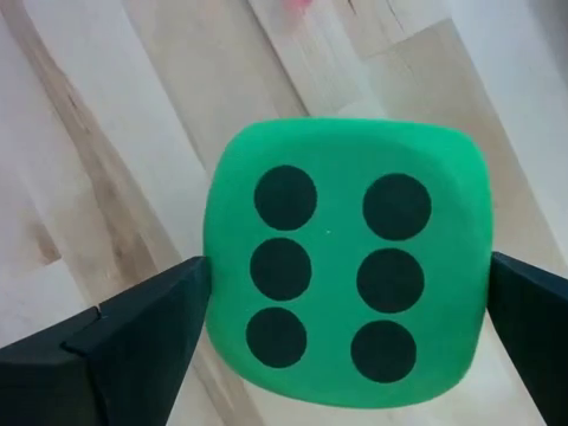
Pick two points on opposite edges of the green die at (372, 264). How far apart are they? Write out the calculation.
True span ~ 7.1 cm
Endpoints: (209, 257), (488, 269)
Span in the image = sqrt((488 - 209)**2 + (269 - 257)**2) = 279 px
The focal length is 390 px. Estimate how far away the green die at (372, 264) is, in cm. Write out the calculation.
Distance from the camera = focal length * true span / span in the image = 390 * 7.1 / 279 = 9.9 cm
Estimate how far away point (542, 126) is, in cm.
16.9
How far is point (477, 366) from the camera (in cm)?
18.1
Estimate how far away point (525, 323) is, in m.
0.087
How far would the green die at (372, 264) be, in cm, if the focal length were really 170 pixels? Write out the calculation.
Distance from the camera = focal length * true span / span in the image = 170 * 7.1 / 279 = 4.3 cm
